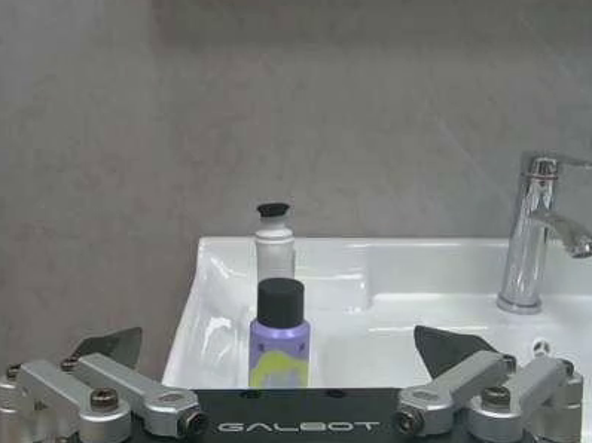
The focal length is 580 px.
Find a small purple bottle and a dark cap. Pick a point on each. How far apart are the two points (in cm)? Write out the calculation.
Small purple bottle: pixel (278, 330), depth ≈ 40.9 cm
Dark cap: pixel (278, 293), depth ≈ 40.9 cm
Offset in the image plane ≈ 2.6 cm
Depth offset = 40.9 - 40.9 = 0.0 cm
Straight-line distance = sqrt(offset in the image plane^2 + depth offset^2) = sqrt(2.6^2 + 0.0^2) = 2.6 cm
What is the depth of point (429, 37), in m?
0.709
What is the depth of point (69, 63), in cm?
72.0
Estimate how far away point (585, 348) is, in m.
0.654
